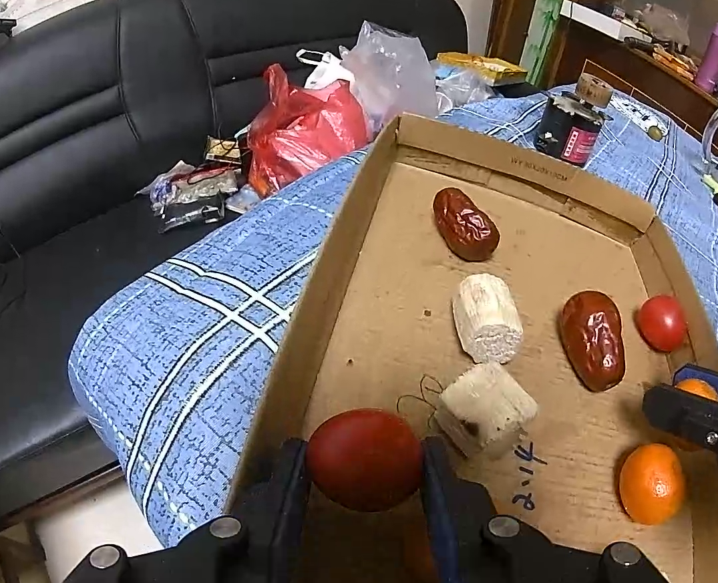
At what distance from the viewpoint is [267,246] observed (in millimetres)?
202

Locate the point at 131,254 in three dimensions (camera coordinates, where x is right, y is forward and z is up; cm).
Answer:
(-43.5, 70.3, 8.3)

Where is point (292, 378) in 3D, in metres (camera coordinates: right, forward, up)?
(-0.022, 0.130, -0.028)

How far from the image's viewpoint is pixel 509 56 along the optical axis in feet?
4.350

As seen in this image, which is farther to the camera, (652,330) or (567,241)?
(567,241)

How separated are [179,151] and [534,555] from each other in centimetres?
96.8

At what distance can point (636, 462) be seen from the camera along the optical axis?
0.410 feet

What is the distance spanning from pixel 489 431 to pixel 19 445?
2.267ft

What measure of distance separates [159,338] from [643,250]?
0.311 m

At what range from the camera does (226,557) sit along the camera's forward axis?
65mm

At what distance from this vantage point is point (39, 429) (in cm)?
47.2

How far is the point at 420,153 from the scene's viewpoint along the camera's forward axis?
268mm

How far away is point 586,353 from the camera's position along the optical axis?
0.162 meters

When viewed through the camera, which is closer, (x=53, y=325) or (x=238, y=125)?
(x=53, y=325)

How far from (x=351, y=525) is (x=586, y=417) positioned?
114 mm

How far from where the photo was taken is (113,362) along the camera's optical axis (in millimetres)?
163

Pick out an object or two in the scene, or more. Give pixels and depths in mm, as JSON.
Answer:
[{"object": "dark red fruit", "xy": [365, 460], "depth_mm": 98}]

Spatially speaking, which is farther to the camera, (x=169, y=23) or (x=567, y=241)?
(x=169, y=23)
